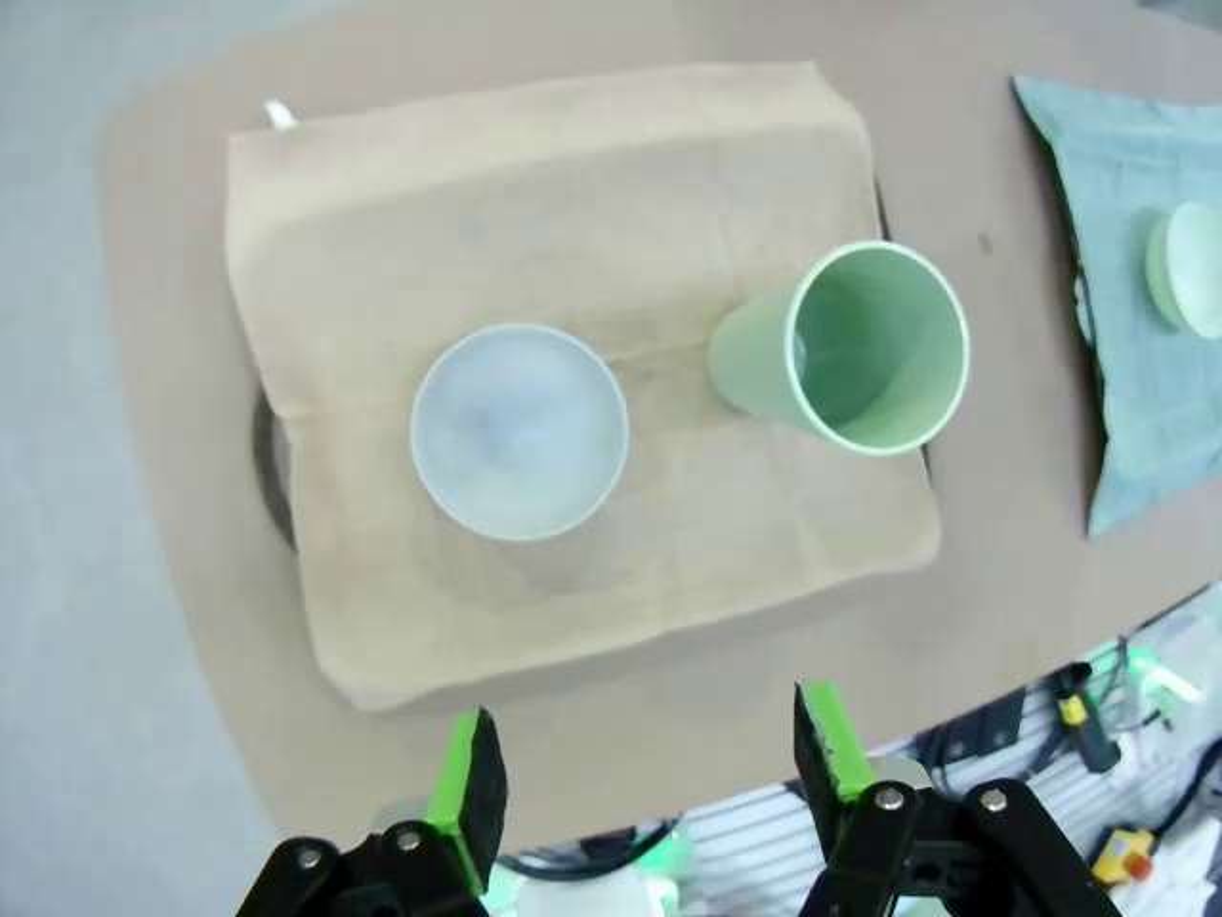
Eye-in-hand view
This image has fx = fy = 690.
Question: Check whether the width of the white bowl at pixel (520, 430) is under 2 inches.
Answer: no

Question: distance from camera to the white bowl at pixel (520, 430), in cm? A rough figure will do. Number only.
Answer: 40

